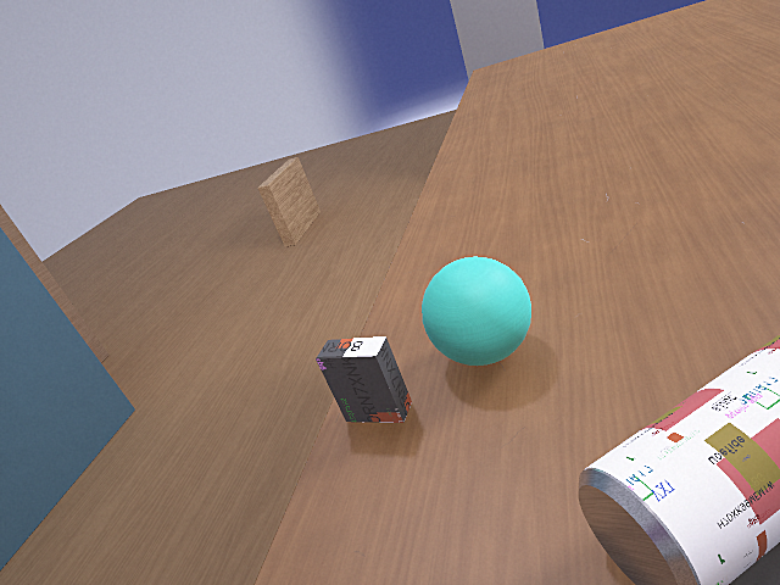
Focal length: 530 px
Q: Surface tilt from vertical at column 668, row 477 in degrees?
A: Around 79°
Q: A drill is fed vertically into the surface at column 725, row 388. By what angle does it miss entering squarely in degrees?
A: Around 23°
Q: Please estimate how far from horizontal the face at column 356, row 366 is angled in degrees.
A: Around 90°
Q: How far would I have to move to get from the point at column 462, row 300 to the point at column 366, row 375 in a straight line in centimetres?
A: Around 7 centimetres
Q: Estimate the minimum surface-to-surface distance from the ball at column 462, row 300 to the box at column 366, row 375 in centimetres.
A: Around 3 centimetres
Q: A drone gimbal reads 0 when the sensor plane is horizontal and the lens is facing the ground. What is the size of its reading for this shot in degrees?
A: Around 62°
